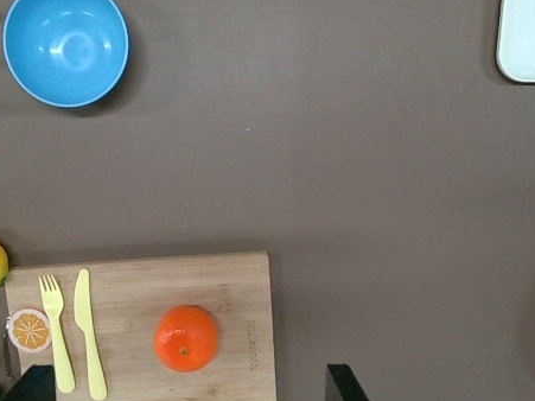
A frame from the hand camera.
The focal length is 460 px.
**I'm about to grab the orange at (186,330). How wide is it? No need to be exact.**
7 cm

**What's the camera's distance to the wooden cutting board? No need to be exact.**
59 cm

